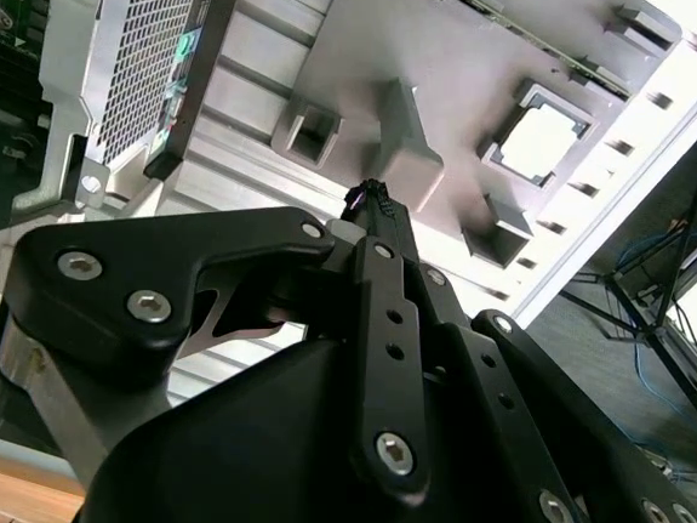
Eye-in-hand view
Which one is less deep in the scene, the spot at pixel (x=68, y=255) or the spot at pixel (x=284, y=254)?
spot at pixel (x=68, y=255)

How far does the spot at pixel (x=394, y=515) sit from the spot at pixel (x=284, y=254) in m? A rough figure will do. Digits only.
0.06

Estimate the camera's range to the spot at pixel (x=394, y=515). (in m) A rough figure will do. Digits only.
0.06

So how far away from us is the spot at pixel (x=180, y=24) in this picture in m? A rough figure will do. Digits only.
0.26

